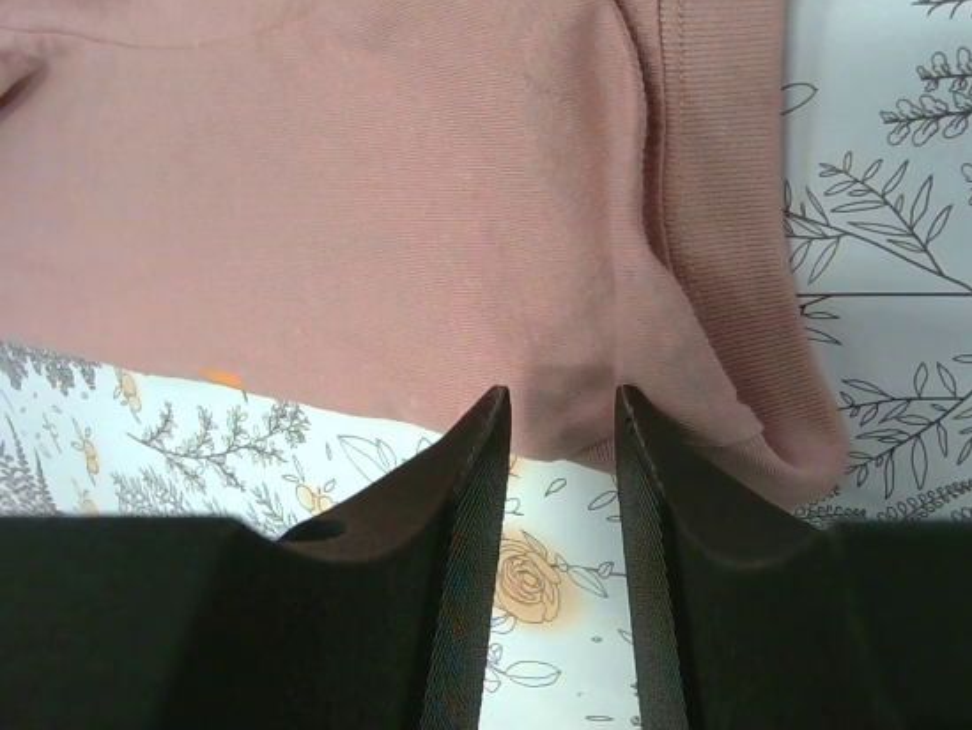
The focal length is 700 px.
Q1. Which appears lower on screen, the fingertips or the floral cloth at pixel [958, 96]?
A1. the fingertips

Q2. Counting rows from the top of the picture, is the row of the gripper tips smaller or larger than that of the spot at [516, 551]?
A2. smaller

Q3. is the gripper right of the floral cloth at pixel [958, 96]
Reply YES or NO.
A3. NO

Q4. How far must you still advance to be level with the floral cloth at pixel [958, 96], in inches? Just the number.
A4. 0.8

